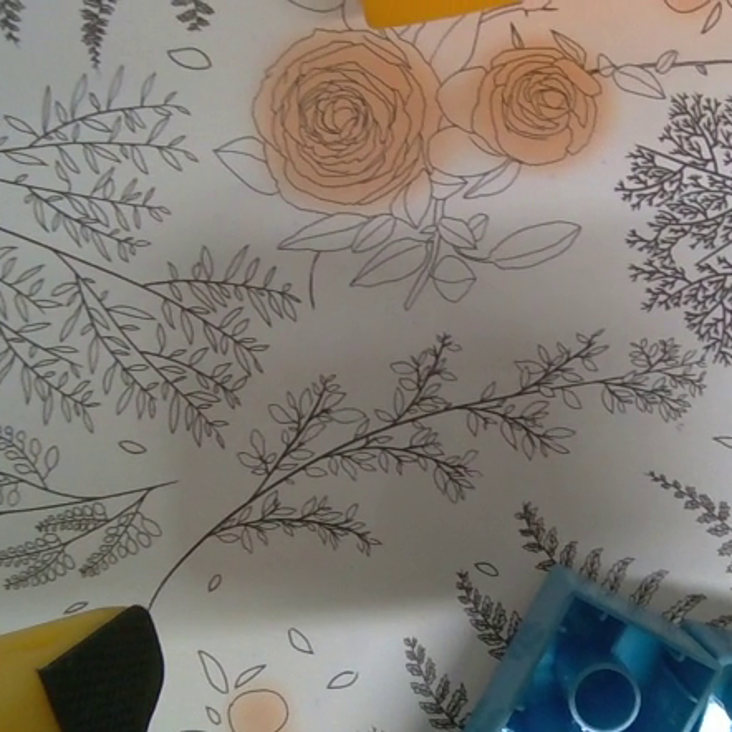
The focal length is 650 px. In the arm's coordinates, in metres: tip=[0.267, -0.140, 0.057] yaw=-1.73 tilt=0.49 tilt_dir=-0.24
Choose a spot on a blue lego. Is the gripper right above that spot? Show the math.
Blue lego: pixel (608, 699)
Going straight down, the gripper lands at: (459, 567)
Gap right in the image ≈ 0.027 m
Gap up in the image ≈ -0.021 m
Image right, in the arm's axes = (cos(yaw), sin(yaw)) = (cos(-1.73), sin(-1.73)) = (-0.159, -0.987)
Image up, in the arm's axes = (-sin(yaw), cos(yaw)) = (0.987, -0.159)
Move = gap right × image right + gap up × image up = 0.027 × (-0.159, -0.987) + (-0.021) × (0.987, -0.159) = (-0.025, -0.023) m
New position = tip + move = (0.267, -0.140) + (-0.025, -0.023) = (0.242, -0.163) m
Length of the move = √((-0.025)² + (-0.023)²) = 0.034 m
Lined up (within 0.02 m)? 0.034 ≥ 0.02, so no
